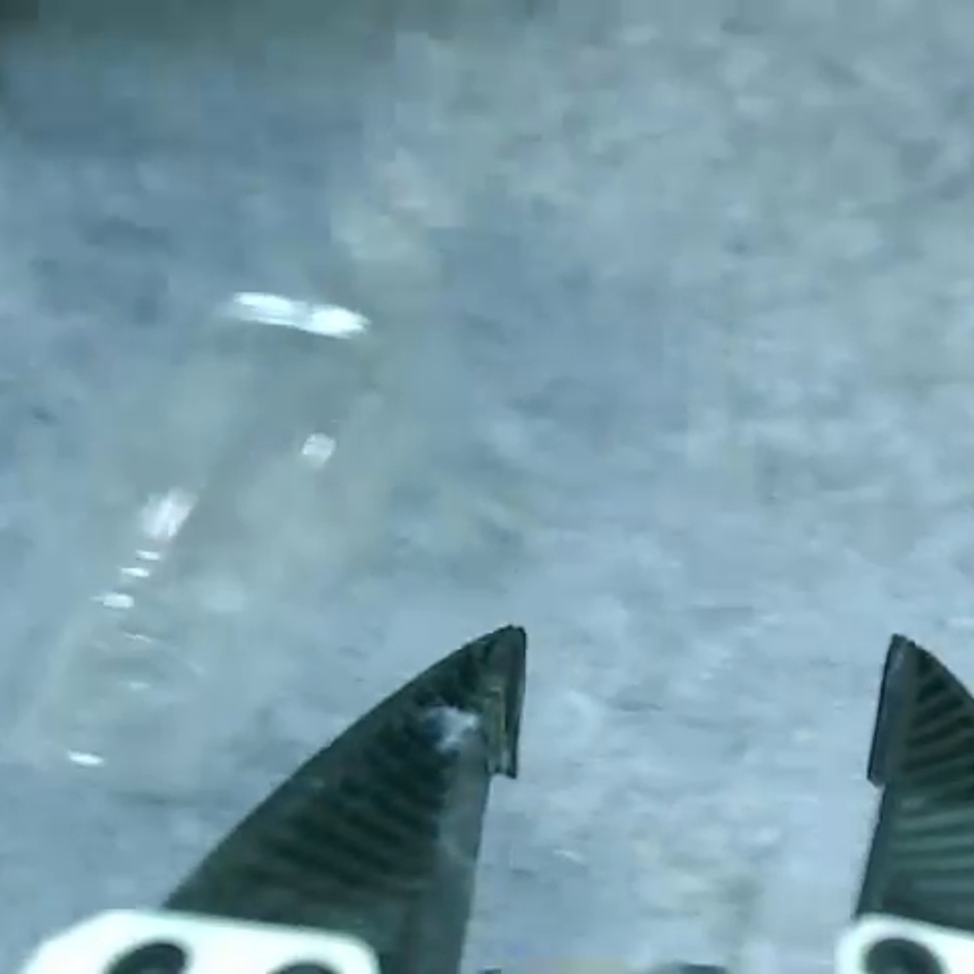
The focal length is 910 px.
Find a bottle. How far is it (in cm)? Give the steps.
Position in the image: (222, 471)
Edge pixels: (72, 506), (337, 574)
Span in pixels = sqrt((337 - 72)**2 + (574 - 506)**2) = 274 px
Physical span ~ 5.0 cm
Depth = focal length * physical span / span in pixels = 910 * 5.0 / 274 = 16.6 cm
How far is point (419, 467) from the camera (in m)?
0.165
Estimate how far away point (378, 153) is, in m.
0.148
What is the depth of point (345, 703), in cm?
18.0
